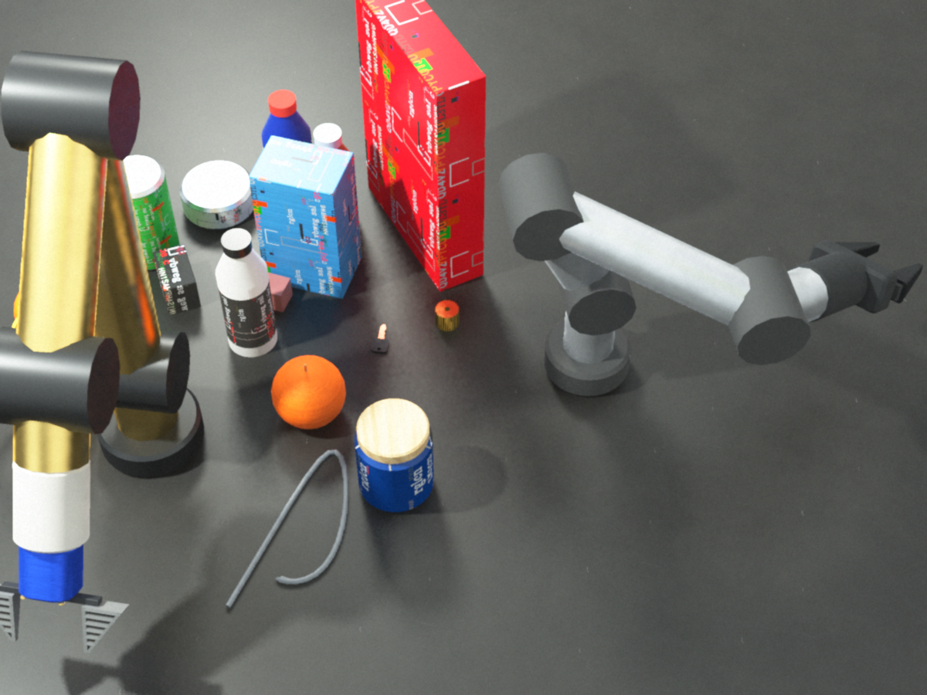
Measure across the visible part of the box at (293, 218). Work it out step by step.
Actual size ~ 11.0 cm
Opposite edges: (256, 221), (357, 213)
Size in pixels = sqrt((357 - 256)**2 + (221 - 213)**2) = 101 px
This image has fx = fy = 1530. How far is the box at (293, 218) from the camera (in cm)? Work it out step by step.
Distance = focal length * actual size / size in pixels = 1530 * 11.0 / 101 = 166.6 cm
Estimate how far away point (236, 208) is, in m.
1.75
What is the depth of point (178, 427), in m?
1.55
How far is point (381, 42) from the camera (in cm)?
157.2
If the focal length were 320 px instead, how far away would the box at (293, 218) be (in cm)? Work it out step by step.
Distance = focal length * actual size / size in pixels = 320 * 11.0 / 101 = 34.9 cm
